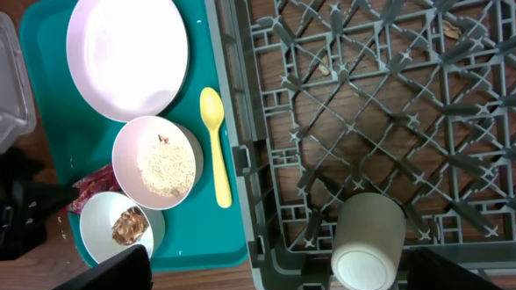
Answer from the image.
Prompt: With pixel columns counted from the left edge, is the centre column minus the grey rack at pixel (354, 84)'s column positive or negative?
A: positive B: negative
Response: B

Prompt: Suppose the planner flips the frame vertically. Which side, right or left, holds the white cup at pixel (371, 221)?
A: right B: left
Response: A

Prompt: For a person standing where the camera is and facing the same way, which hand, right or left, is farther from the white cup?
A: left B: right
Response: A

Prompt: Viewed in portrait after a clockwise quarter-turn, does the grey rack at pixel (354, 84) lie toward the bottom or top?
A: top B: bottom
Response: B

